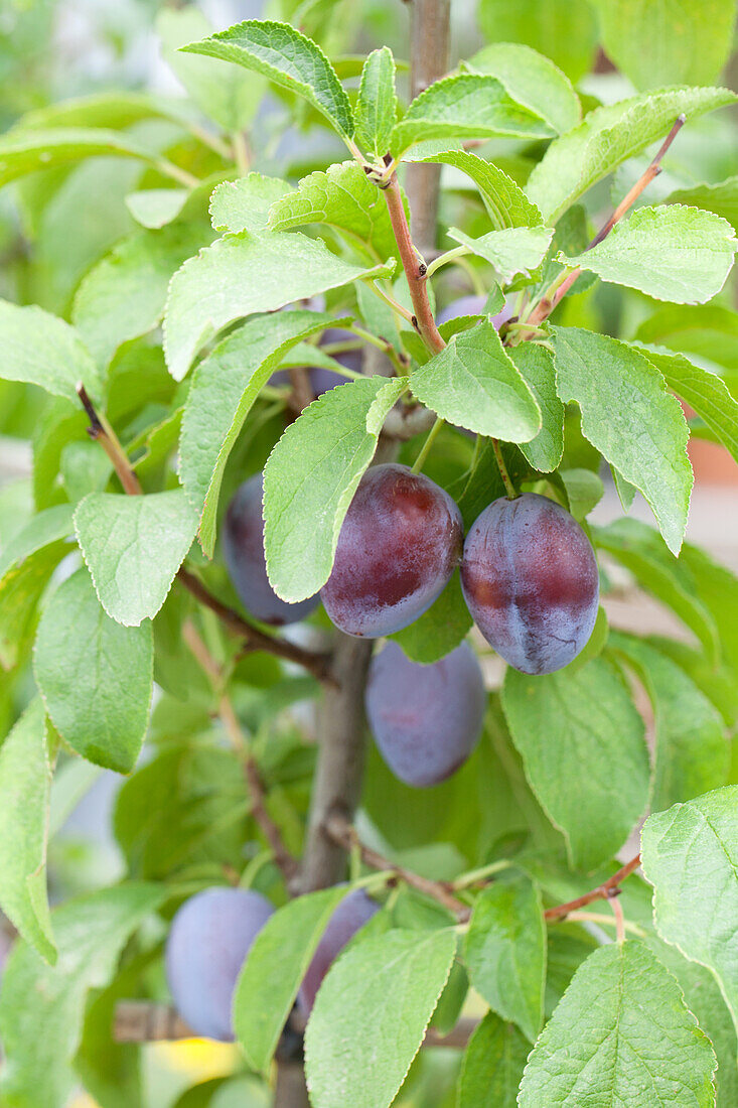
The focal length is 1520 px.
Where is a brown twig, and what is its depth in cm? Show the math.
Pixel: (385, 863)
Endpoints: (326, 822), (469, 915)
Size in the image = sqrt((469 - 326)^2 + (915 - 822)^2) = 171 px
Physical size: about 5.5 cm
Depth = focal length * physical size / size in the image = 1520 * 5.5 / 171 = 48.9 cm
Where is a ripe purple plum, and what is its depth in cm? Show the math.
Pixel: (530, 582)
Endpoints: (512, 500), (550, 673)
Size in the image = sqrt((550 - 512)^2 + (673 - 500)^2) = 177 px
Physical size: about 4.4 cm
Depth = focal length * physical size / size in the image = 1520 * 4.4 / 177 = 37.8 cm
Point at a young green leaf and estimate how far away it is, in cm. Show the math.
Pixel: (231, 402)
Endpoints: (201, 544), (275, 313)
Size in the image = sqrt((275 - 201)^2 + (544 - 313)^2) = 243 px
Physical size: about 6.0 cm
Depth = focal length * physical size / size in the image = 1520 * 6.0 / 243 = 37.5 cm
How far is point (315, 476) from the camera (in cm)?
35.7
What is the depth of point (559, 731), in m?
0.440
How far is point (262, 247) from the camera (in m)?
0.338
